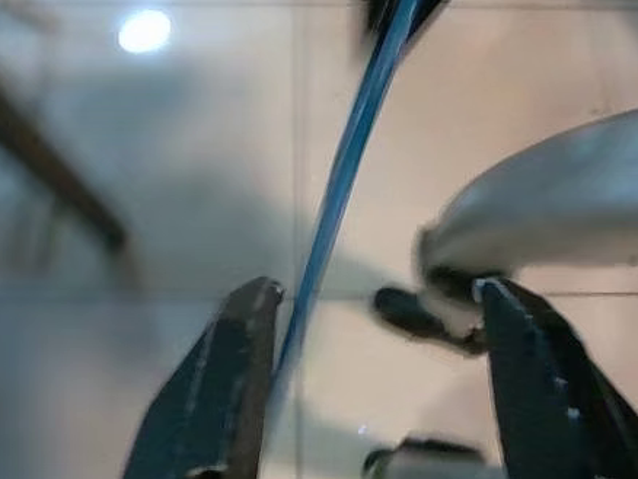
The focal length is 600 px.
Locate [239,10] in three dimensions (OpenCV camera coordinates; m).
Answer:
(-0.134, -0.387, 0.993)

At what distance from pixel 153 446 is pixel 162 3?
101.9 centimetres

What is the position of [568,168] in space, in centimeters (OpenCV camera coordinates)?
(14.4, -4.1, 33.6)

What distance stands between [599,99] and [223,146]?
595 millimetres

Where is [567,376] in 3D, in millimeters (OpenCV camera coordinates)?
(34, 19, 81)

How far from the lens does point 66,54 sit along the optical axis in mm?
925

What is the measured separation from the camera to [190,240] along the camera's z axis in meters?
0.86

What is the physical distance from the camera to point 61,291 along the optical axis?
85.7 cm

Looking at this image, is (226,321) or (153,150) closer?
(226,321)

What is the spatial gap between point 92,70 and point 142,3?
0.488ft

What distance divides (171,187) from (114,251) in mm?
121

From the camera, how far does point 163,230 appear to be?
0.86 meters

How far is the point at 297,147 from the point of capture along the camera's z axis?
0.91 metres

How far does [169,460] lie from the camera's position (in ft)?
0.23

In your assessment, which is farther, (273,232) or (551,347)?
(273,232)

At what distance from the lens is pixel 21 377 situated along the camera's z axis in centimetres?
85.3

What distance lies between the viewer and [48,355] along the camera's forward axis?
862 millimetres

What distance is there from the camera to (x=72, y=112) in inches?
35.43

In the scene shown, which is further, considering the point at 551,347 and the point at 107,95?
the point at 107,95

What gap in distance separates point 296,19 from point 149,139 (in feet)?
1.06

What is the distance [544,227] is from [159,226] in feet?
2.04
